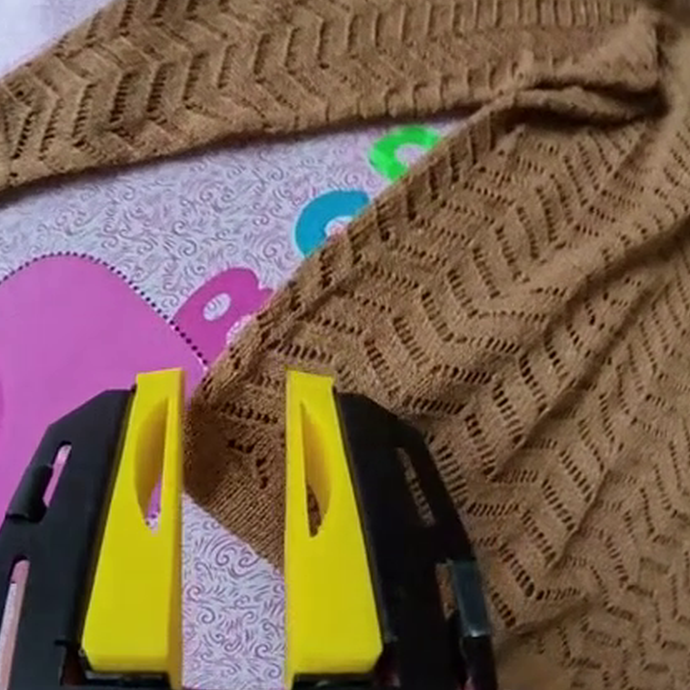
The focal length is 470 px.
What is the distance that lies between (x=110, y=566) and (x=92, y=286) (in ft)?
0.505

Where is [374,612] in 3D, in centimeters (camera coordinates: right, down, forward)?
(0.6, 4.2, 6.8)

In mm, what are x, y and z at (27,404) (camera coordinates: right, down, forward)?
(-134, 24, 167)

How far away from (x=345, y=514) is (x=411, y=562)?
0.015 meters

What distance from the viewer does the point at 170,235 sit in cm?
19.7

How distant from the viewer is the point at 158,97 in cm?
20.3

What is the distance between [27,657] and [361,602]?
0.053 m

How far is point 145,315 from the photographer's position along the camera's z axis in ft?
0.612

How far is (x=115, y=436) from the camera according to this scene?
90 millimetres

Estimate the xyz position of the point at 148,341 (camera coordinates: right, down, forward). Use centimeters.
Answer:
(-8.2, -0.2, 18.4)

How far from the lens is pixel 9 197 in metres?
0.184

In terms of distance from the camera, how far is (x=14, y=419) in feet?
0.537

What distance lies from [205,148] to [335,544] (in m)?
0.198

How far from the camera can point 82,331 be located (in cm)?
17.9

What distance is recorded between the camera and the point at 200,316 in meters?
0.191

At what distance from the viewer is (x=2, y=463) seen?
15.9 centimetres
